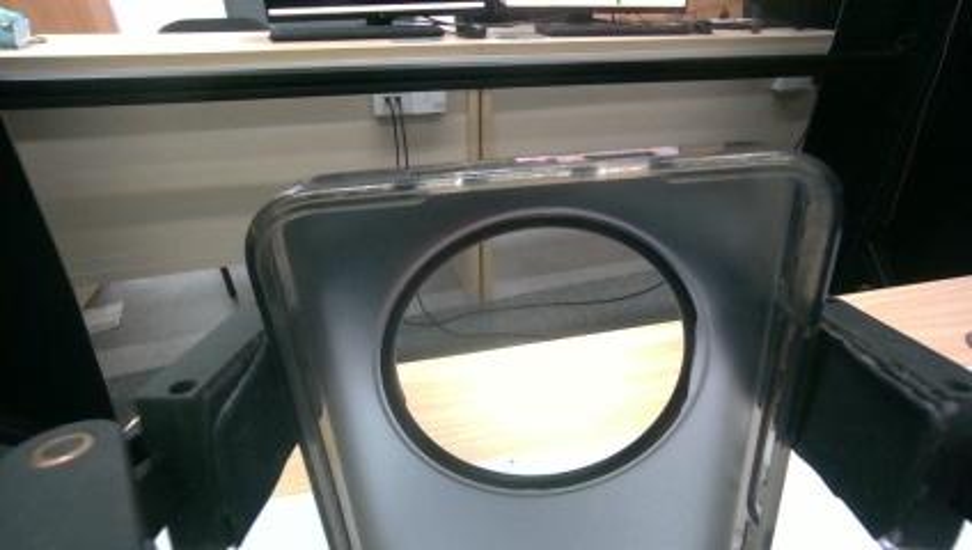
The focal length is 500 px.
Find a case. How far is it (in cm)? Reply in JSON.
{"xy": [720, 211], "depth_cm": 7.0}
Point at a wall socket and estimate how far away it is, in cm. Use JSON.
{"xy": [416, 108], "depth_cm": 119.3}
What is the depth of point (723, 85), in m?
1.45
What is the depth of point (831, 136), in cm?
115.9
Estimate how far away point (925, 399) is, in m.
0.06
